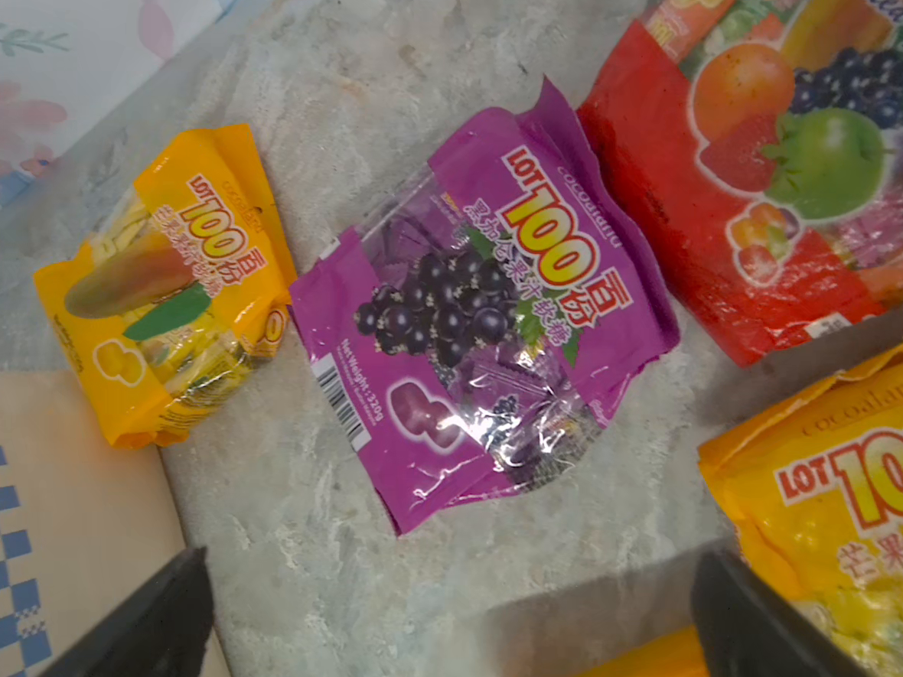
If you trim the photo inward from its right edge, which gets cut off first, the yellow pack at (169, 296) or the purple grape-printed pack at (486, 318)? -> the purple grape-printed pack
Quick one: tapping the purple grape-printed pack at (486, 318) to move it farther from the yellow pack at (169, 296). right or left side, as seen in the image? -> left
